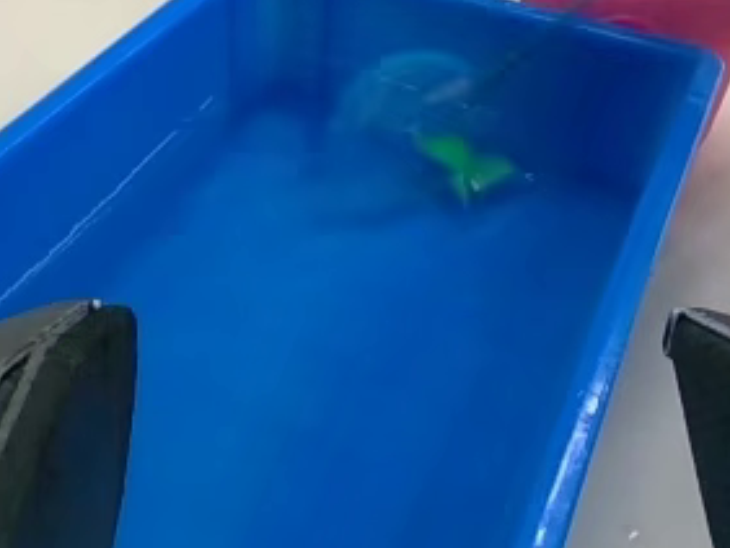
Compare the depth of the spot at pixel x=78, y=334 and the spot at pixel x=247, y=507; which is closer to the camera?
The spot at pixel x=78, y=334, I think.
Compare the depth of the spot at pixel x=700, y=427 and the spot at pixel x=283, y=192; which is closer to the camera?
The spot at pixel x=700, y=427, I think.
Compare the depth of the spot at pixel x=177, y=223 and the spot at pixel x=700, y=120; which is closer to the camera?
The spot at pixel x=700, y=120, I think.
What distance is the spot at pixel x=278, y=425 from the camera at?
Estimated at 30.4 centimetres.
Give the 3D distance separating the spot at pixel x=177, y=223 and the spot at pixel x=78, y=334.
Approximately 29.9 centimetres.
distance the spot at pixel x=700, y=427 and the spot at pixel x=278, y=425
approx 22.0 centimetres
